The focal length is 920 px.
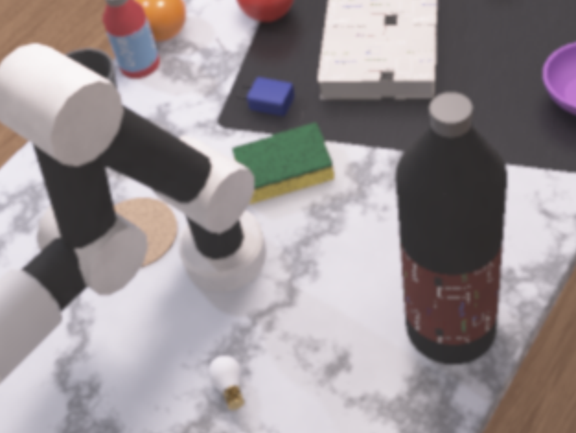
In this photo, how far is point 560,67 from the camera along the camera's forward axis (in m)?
1.086

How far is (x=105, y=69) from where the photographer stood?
1118mm

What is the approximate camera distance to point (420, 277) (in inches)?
31.48

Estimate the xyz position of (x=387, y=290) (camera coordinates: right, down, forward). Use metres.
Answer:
(0.101, 0.074, 0.958)

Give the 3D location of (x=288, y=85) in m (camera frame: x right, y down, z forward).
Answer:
(0.000, -0.159, 1.117)

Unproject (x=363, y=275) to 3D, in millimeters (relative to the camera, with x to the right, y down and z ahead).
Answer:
(78, 60, 972)

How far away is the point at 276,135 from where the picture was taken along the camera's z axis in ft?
3.487

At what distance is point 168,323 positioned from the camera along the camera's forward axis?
967 mm

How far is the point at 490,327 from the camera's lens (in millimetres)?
871

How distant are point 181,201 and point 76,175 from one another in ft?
0.528

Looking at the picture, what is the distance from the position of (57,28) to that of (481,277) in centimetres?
190.9

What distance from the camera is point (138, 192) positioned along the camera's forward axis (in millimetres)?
1078

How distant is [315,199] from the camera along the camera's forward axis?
103.8 centimetres

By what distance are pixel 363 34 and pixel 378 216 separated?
10.31 inches

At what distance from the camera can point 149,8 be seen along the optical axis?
1.180 meters
